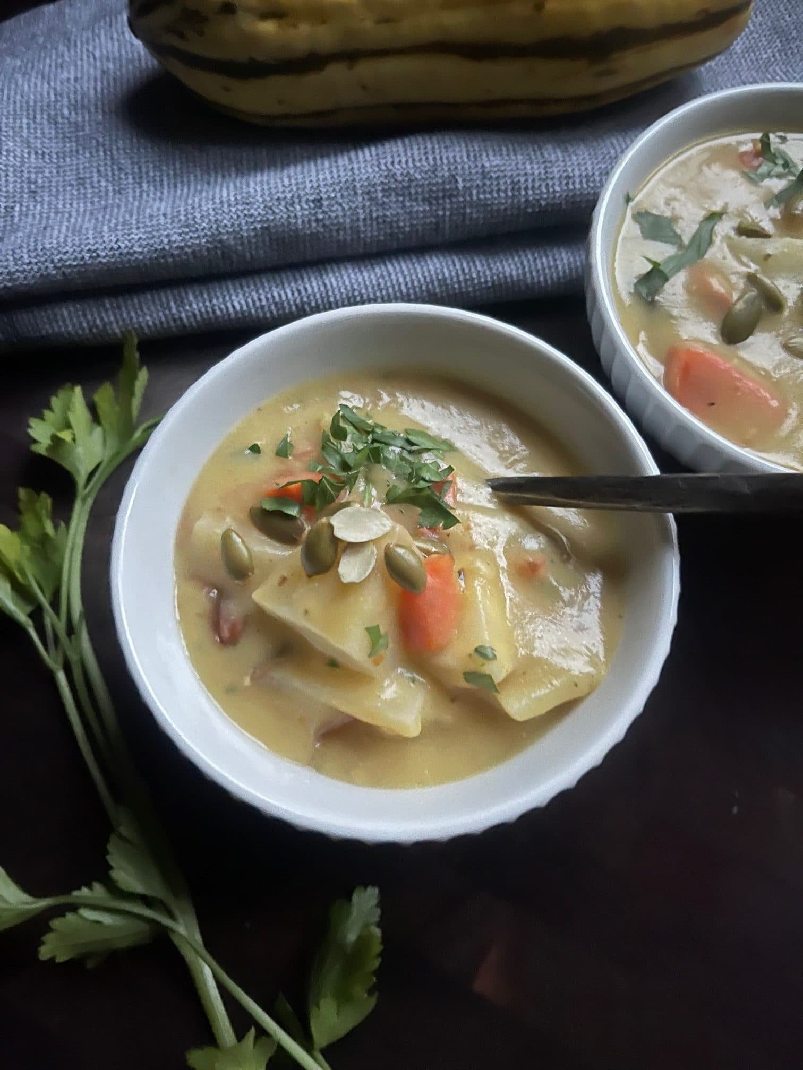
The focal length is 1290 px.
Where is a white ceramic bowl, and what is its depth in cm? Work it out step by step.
Pixel: (360, 352)
Endpoints: (116, 605), (673, 527)
Size in the image = sqrt((673 - 116)^2 + (605 - 527)^2) = 562 px
Real size ≈ 12.1 cm
Depth = focal length * real size / size in the image = 1290 * 12.1 / 562 = 27.8 cm
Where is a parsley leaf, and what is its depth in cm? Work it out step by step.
Pixel: (346, 967)
Endpoints: (324, 1046), (365, 888)
Size in the image = sqrt((365 - 324)^2 + (1046 - 888)^2) = 163 px
Real size ≈ 3.5 cm
Depth = focal length * real size / size in the image = 1290 * 3.5 / 163 = 27.7 cm
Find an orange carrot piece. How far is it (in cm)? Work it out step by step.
Pixel: (722, 394)
Endpoints: (666, 359), (776, 429)
Size in the image = sqrt((776 - 666)^2 + (429 - 359)^2) = 130 px
Real size ≈ 3.1 cm
Depth = focal length * real size / size in the image = 1290 * 3.1 / 130 = 30.8 cm
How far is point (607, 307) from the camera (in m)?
0.309
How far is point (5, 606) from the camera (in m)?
0.302
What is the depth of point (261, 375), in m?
0.292
